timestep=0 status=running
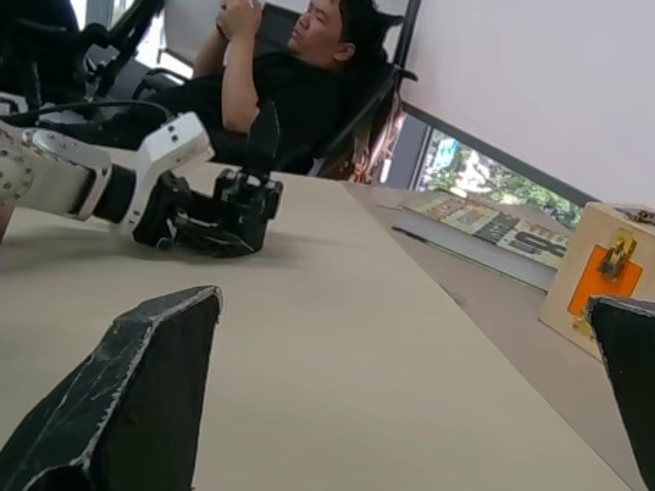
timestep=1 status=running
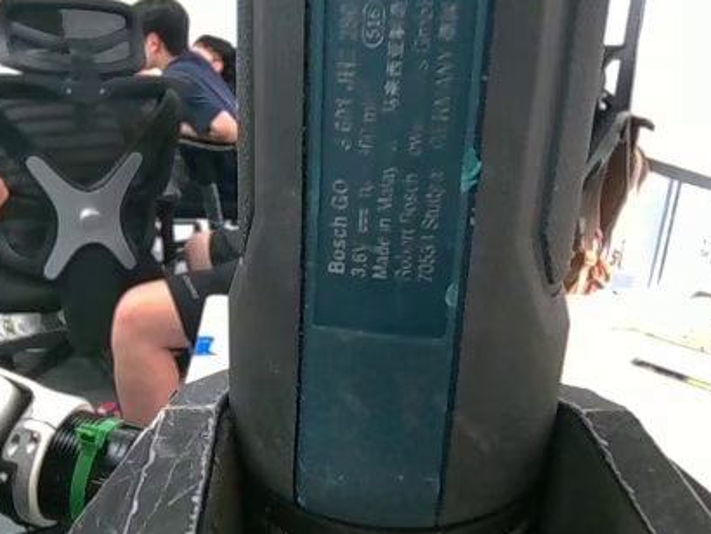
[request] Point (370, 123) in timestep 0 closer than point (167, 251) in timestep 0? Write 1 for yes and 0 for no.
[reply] 0
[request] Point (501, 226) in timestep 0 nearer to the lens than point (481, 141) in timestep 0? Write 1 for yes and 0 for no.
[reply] 1
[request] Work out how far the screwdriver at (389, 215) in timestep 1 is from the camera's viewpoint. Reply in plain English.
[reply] Maybe 6.4 cm.
